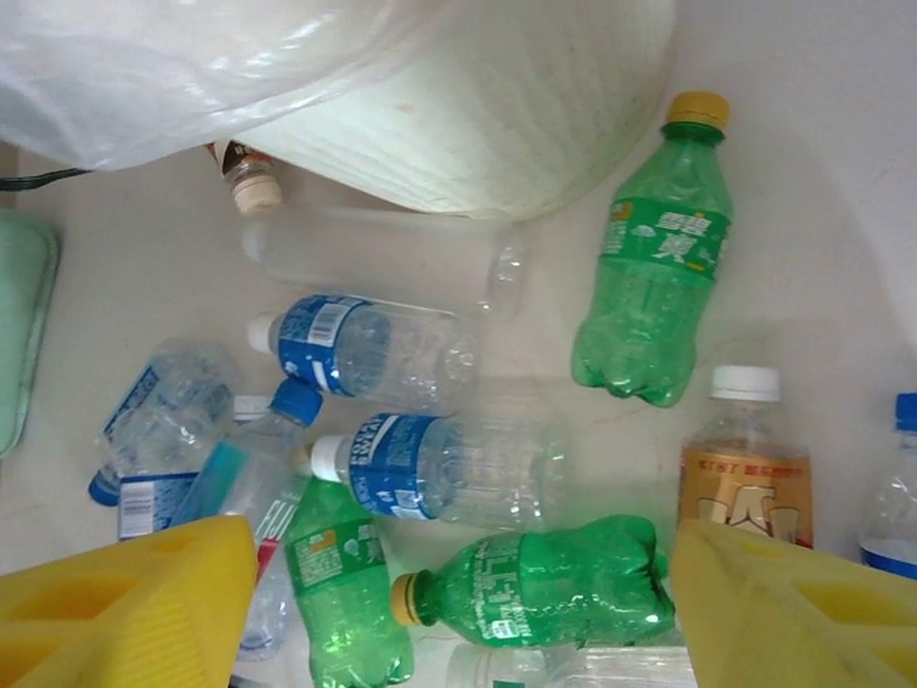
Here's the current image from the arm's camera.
The arm sets a ruler down so it separates the green bottle at <583, 584> from the white cap at <742, 383>. Which side of the ruler is the white cap at <742, 383> on in the image, left or right? -> right
If a tool must reach the white cap at <742, 383> from the side not facing the green bottle at <583, 584>, is that left or right, from the camera's view? -> right
Pushing a blind up over this picture from the bottom, which disappears first: the green bottle at <583, 584> or the yellow cap at <695, 106>? -> the green bottle
